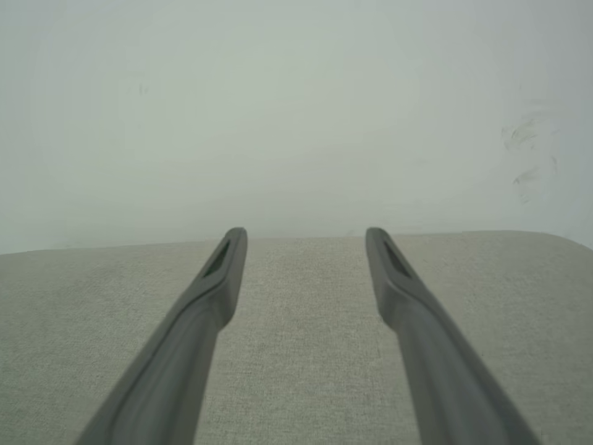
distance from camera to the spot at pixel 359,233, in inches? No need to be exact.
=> About 26 inches.
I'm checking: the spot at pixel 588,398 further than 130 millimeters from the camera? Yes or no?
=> Yes.
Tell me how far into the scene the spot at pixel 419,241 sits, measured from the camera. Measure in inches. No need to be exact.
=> About 17 inches.
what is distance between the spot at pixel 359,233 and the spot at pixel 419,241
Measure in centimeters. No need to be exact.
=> About 23 centimeters.
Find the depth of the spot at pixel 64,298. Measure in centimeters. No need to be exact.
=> About 39 centimeters.
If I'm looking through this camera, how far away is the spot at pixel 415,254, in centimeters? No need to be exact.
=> About 41 centimeters.
